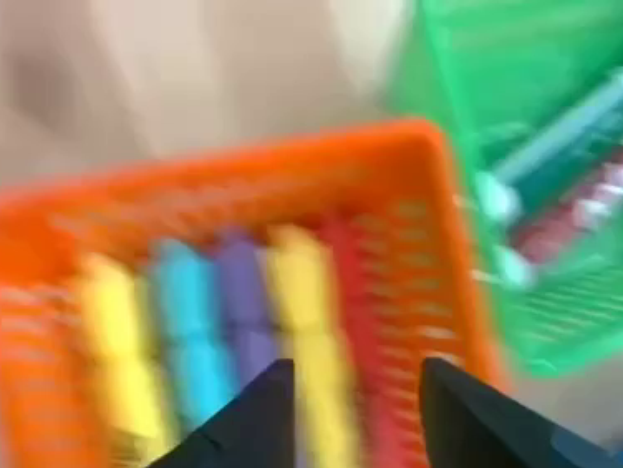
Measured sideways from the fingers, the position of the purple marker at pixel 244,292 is 3.1 centimeters to the left.
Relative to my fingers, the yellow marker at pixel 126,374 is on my left.
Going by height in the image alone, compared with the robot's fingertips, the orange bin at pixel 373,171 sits higher.
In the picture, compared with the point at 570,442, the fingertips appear higher.
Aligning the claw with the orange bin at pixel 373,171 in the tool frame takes 0.4 centimeters to the right and 3.6 centimeters up.
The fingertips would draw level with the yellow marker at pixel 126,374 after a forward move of 3.7 centimeters.
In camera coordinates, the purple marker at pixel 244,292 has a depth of 15.4 centimeters.
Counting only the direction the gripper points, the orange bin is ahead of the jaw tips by 4.5 centimeters.
